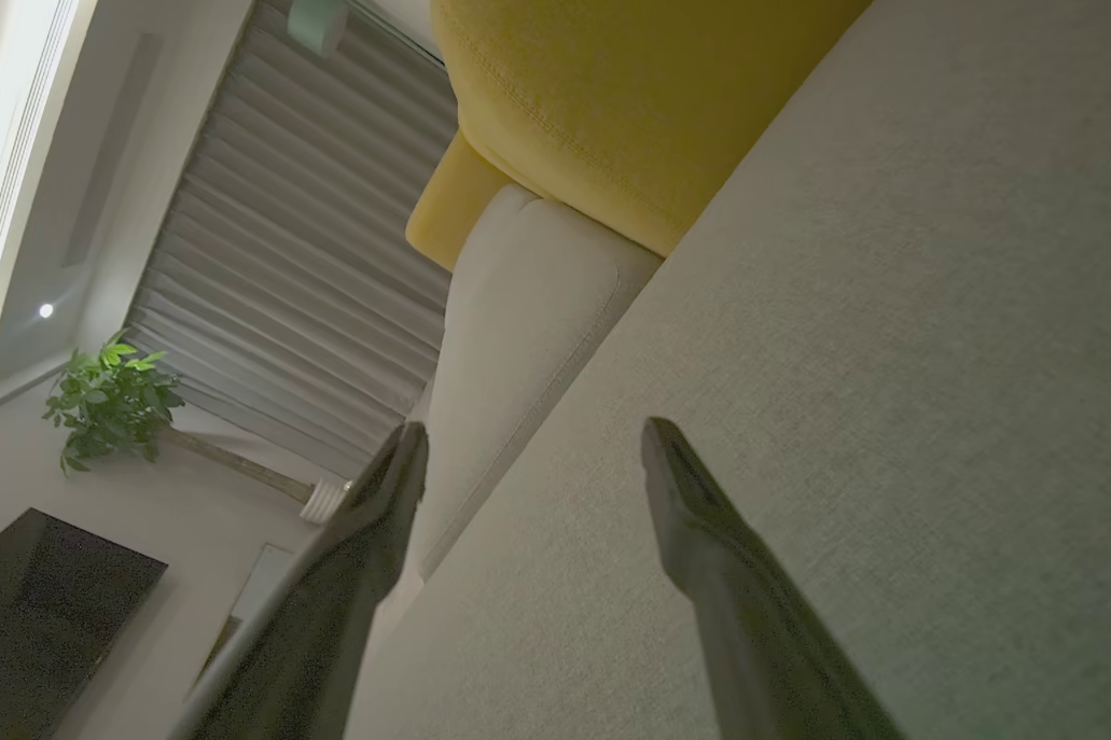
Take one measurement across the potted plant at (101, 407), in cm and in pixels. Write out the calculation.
Physical size ~ 77.0 cm
Opposite edges: (54, 425), (180, 378)
Size in pixels = sqrt((180 - 54)**2 + (425 - 378)**2) = 134 px
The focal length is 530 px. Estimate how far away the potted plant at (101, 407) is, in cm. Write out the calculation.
Depth = focal length * physical size / size in pixels = 530 * 77.0 / 134 = 304.6 cm
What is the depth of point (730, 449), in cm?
24.3
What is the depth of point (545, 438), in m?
0.463
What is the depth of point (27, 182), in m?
2.592
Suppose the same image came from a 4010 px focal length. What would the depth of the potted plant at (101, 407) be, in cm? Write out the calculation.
Depth = focal length * physical size / size in pixels = 4010 * 77.0 / 134 = 2304.3 cm
